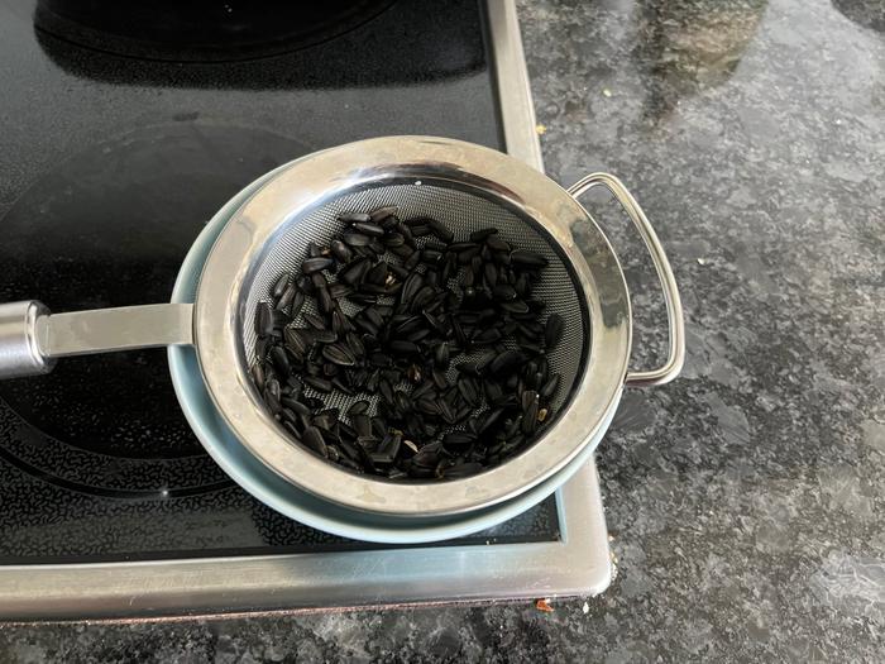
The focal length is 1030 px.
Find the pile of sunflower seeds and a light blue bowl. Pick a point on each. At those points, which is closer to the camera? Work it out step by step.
Pile of sunflower seeds: at (408, 349), depth ≈ 39.8 cm
Light blue bowl: at (282, 487), depth ≈ 34.0 cm
Depths: 34.0 < 39.8
Closer to the camera: light blue bowl
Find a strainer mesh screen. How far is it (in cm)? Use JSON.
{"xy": [460, 224], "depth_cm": 41.9}
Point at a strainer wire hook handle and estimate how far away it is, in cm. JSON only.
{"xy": [663, 277], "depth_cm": 38.1}
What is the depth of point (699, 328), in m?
0.44
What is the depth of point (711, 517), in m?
0.40
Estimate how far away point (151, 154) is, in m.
0.44
